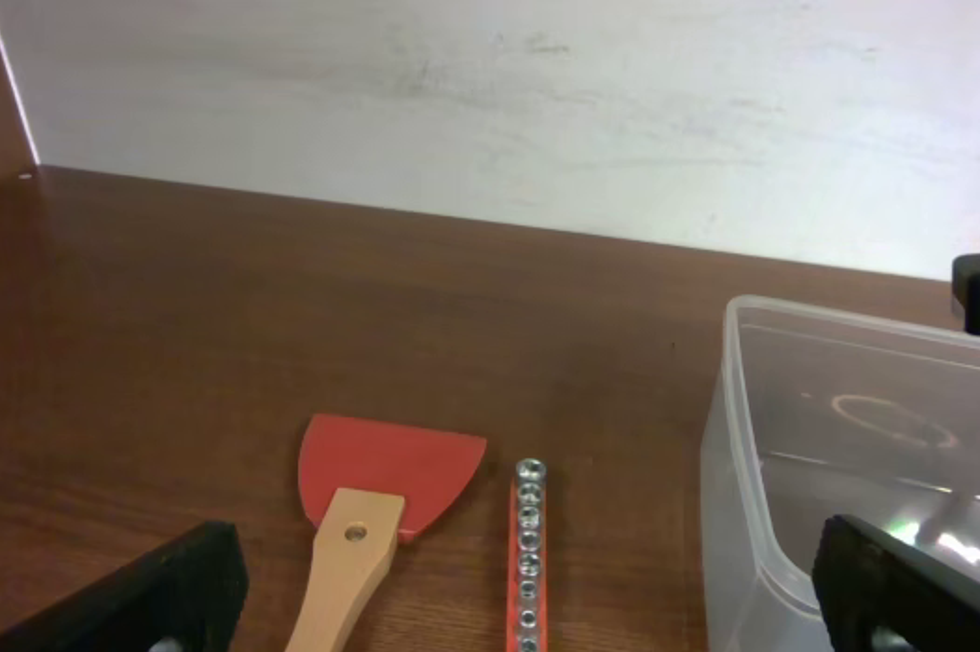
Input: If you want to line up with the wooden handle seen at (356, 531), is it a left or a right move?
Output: Left.
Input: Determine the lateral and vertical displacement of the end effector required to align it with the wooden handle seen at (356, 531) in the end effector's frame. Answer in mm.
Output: Left 80 millimetres / down 129 millimetres.
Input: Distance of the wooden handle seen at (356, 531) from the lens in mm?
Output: 275 millimetres.
